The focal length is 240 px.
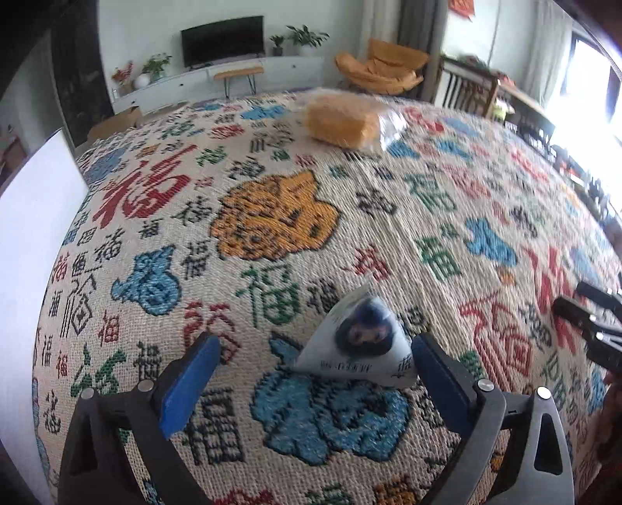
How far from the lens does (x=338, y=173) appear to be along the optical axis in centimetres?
20.1

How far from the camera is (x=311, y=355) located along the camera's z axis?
9.9 centimetres

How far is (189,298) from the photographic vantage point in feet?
0.413

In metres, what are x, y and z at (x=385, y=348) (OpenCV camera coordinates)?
(0.029, 0.033, 0.092)

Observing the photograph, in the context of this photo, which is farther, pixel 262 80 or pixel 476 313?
pixel 262 80

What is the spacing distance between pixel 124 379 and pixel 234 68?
2.628 meters

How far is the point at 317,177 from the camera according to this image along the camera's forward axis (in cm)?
19.6

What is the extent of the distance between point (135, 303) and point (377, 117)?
0.844 ft

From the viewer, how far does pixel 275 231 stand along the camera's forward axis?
15.8 centimetres

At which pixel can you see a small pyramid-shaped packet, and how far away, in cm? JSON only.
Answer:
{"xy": [360, 342], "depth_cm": 9.2}

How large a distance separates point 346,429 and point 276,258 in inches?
4.09

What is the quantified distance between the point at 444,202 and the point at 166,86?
2.795 m

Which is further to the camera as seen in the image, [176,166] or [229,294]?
[176,166]

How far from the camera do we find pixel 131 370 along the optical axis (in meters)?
0.097

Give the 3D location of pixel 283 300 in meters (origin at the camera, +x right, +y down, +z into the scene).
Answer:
(-0.017, 0.018, 0.130)

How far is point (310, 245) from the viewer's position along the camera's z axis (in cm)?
15.3

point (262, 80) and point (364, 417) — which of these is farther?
point (262, 80)

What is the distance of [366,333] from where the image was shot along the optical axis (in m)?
0.090
